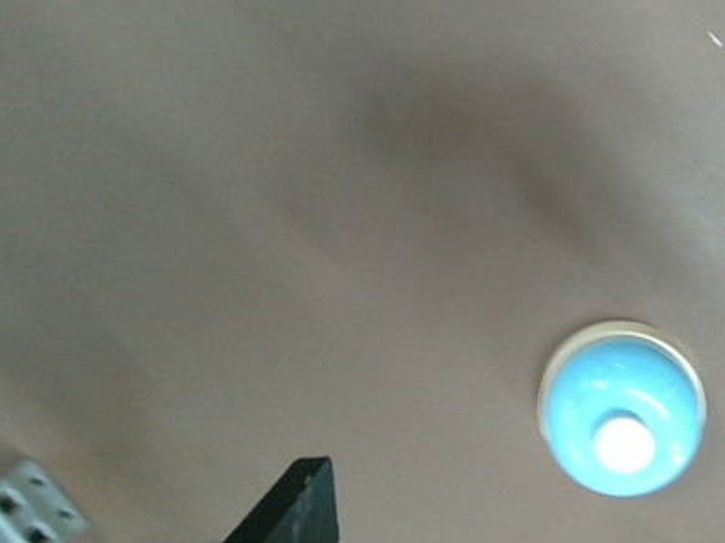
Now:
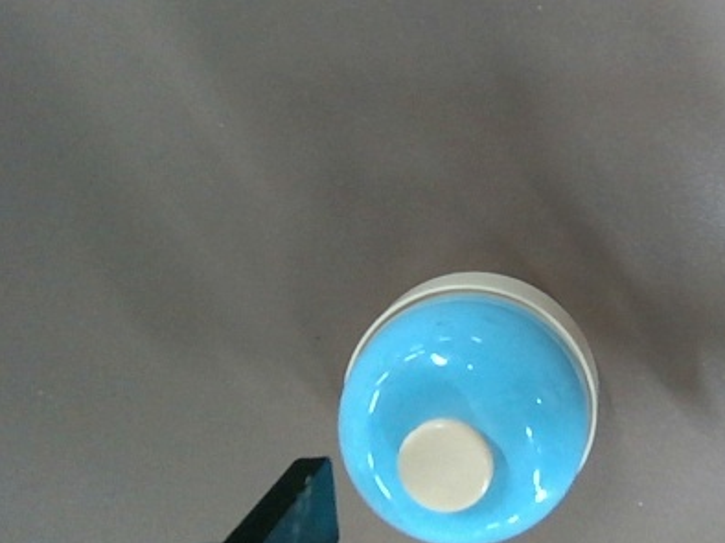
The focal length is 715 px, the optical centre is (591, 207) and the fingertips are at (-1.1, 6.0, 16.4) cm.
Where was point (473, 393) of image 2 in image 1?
[630, 399]
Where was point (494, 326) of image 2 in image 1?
[628, 355]
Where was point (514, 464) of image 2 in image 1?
[662, 438]
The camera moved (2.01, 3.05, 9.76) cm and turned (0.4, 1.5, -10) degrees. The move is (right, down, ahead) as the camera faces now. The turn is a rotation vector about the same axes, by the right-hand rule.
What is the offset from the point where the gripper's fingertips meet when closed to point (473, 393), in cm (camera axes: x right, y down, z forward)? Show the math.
Same point in image 1: (630, 399)
Lens distortion: small
With the camera's turn undone = (630, 399) rotated by (-0.4, -1.5, 10) degrees = (577, 406)
Disparity in x = 577 - 473 = 104 px
Pixels from centre = 577 - 591 = -14 px
Depth = (focal length · move right - pixels from centre · move ahead) / disparity = (715 · 2.01 - (-14) · 9.76) / 104 = (1437.15 - (-136.64)) / 104 = 1573.79 / 104 = 15.1 cm
Right of the camera = (x - centre x) · depth / focal length = (473 - 591) · 15.1 / 715 = -2.5 cm
Down from the camera = (y - centre y) · depth / focal length = (393 - 207) · 15.1 / 715 = 3.9 cm
From the fingertips = (right, down, depth) - fingertips = (-2.5, 3.9, 15.1) - (-1.1, 6.0, 16.4) = (-1.4, -2.1, -1.3) cm
Would closing now pinch that exact spot? no
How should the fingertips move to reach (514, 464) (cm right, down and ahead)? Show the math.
Same point in image 1: (662, 438)
Lens distortion: small
With the camera's turn undone = (662, 438) rotated by (-0.4, -1.5, 10) degrees = (602, 450)
Disparity in x = 602 - 514 = 88 px
Pixels from centre = 602 - 591 = 11 px
Depth = (focal length · move right - pixels from centre · move ahead) / disparity = (715 · 2.01 - 11 · 9.76) / 88 = (1437.15 - 107.36) / 88 = 1329.79 / 88 = 15.1 cm
Right of the camera = (x - centre x) · depth / focal length = (514 - 591) · 15.1 / 715 = -1.6 cm
Down from the camera = (y - centre y) · depth / focal length = (464 - 207) · 15.1 / 715 = 5.4 cm
From the fingertips = (right, down, depth) - fingertips = (-1.6, 5.4, 15.1) - (-1.1, 6.0, 16.4) = (-0.5, -0.6, -1.3) cm
Would closing now pinch that exact spot? yes
